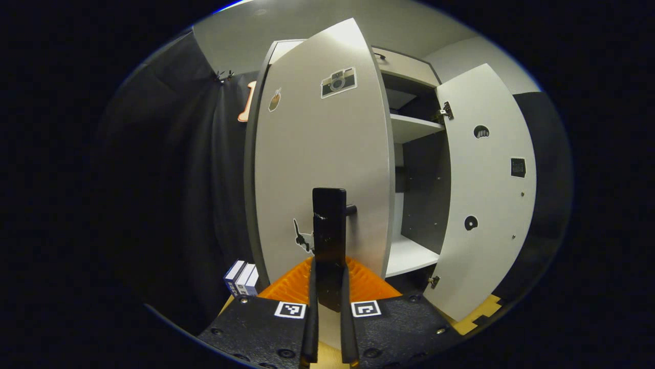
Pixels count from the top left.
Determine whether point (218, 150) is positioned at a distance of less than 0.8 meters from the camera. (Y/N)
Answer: Y.
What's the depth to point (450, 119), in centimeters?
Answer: ~17 centimeters.
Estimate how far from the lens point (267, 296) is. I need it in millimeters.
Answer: ~77 millimeters.
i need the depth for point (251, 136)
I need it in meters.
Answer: ~0.19 meters.
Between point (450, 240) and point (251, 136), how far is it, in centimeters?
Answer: ~33 centimeters.
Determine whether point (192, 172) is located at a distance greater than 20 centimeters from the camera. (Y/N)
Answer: Y.
